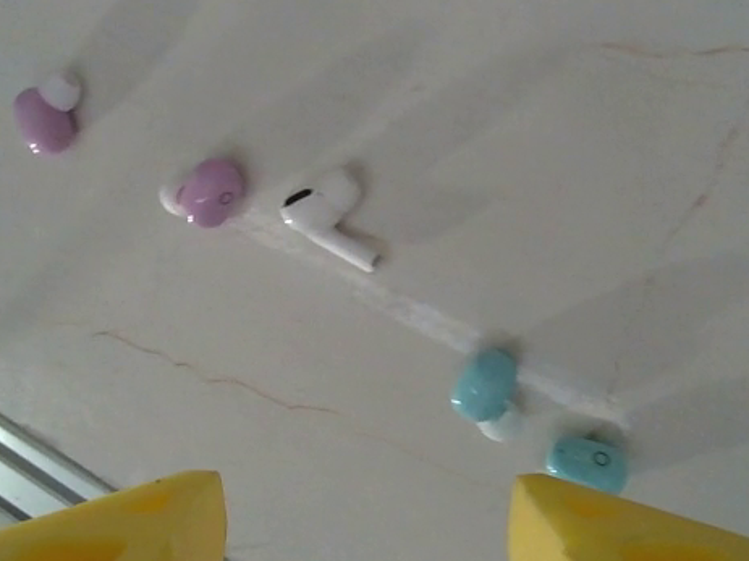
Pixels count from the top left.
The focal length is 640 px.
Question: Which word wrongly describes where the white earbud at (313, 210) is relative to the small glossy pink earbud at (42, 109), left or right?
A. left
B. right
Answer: A. left

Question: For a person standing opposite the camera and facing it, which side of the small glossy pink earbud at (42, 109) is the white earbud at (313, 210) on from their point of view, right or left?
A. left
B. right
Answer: A. left

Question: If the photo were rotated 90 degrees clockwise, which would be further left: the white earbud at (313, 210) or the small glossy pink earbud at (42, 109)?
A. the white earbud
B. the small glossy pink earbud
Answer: A. the white earbud

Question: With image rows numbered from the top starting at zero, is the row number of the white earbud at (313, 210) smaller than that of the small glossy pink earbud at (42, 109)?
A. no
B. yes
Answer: A. no

